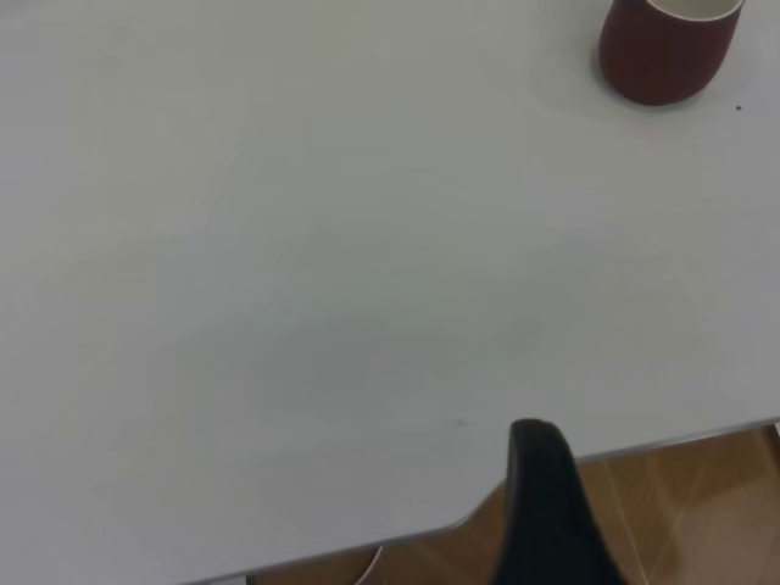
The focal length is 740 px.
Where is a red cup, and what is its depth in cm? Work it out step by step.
Pixel: (669, 46)
Edges: (599, 53), (726, 53)
Apparent size = 726 - 599 = 127 px
Real size ~ 9.5 cm
Depth = focal length * real size / apparent size = 740 * 9.5 / 127 = 55.4 cm
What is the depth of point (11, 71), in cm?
61.1
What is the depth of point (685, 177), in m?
0.569
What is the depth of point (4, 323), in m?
0.516
